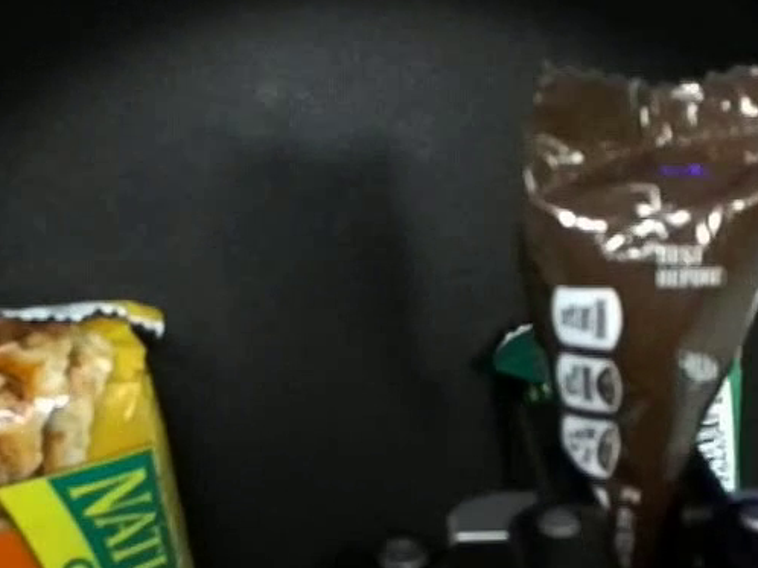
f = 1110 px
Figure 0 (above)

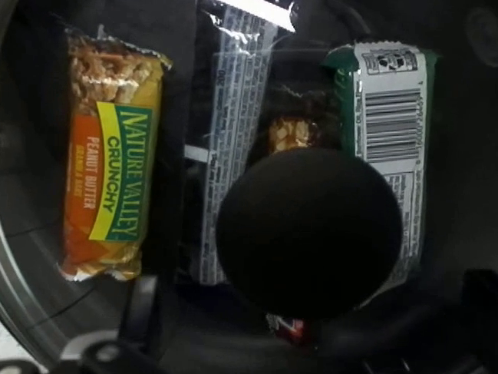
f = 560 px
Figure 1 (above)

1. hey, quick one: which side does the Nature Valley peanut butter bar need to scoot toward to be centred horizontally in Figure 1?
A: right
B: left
A
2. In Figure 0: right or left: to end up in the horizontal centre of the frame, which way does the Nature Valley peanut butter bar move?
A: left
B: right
A
